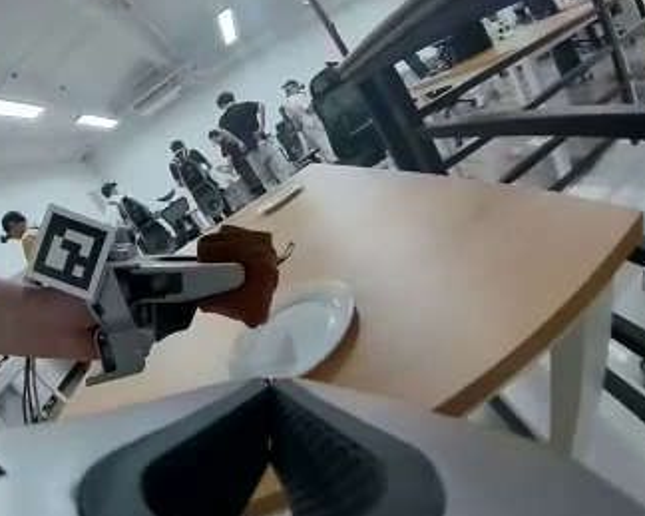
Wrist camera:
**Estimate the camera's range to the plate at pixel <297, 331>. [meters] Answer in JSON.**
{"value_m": 0.302}

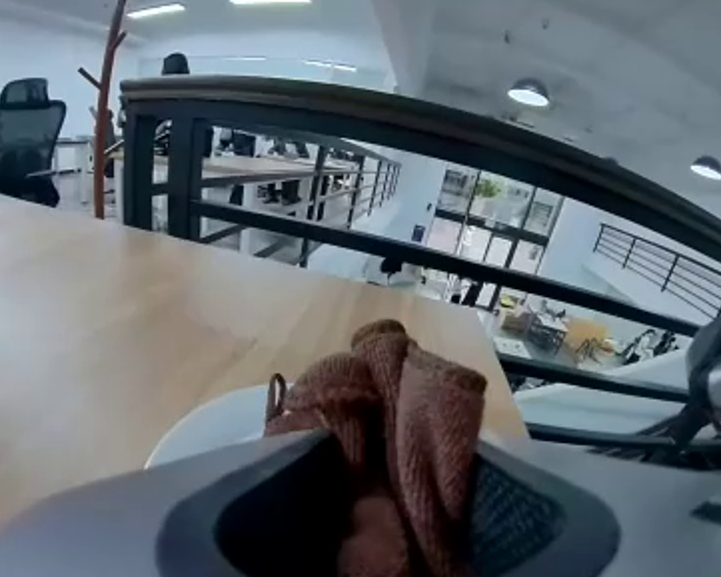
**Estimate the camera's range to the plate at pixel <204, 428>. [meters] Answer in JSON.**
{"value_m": 0.150}

